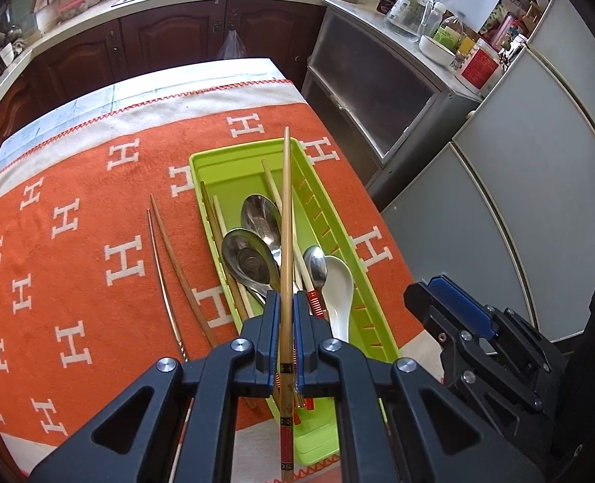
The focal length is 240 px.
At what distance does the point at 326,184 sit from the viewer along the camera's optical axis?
0.298m

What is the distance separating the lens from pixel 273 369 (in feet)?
0.243

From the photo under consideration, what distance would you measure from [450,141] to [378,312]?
0.612m

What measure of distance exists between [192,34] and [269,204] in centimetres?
81.7

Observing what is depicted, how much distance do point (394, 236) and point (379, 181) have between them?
0.189 m

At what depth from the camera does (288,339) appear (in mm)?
103

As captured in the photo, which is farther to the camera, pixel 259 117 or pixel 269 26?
pixel 269 26

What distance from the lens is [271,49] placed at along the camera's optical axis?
0.744 metres

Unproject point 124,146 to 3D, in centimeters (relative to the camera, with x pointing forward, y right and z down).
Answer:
(24.5, -23.2, -12.5)

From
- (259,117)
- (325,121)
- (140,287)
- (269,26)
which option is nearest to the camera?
(140,287)

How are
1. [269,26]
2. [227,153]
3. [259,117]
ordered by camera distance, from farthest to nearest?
[269,26], [259,117], [227,153]

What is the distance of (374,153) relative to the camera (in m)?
0.689

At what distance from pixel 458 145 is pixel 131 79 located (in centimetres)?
73.5

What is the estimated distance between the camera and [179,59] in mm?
615

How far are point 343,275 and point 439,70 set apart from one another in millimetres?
595

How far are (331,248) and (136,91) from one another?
0.420m

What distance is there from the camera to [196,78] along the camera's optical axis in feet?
1.101

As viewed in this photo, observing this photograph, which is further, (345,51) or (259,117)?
(345,51)

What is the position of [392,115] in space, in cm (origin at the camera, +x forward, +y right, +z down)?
(59.7, 27.9, -36.1)

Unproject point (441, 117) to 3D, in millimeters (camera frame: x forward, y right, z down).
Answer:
(480, 372, -309)

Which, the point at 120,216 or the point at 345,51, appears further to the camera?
the point at 345,51

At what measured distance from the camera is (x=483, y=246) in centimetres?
46.3

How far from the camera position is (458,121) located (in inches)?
19.06
